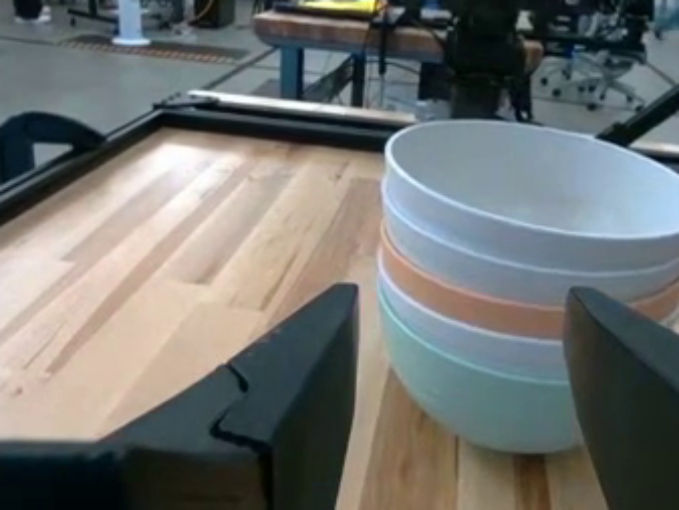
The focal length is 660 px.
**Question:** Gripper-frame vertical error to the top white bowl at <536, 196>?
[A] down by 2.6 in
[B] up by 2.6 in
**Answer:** A

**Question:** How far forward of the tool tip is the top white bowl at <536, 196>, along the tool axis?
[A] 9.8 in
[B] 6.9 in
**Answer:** A

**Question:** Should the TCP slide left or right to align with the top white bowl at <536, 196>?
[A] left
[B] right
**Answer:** B

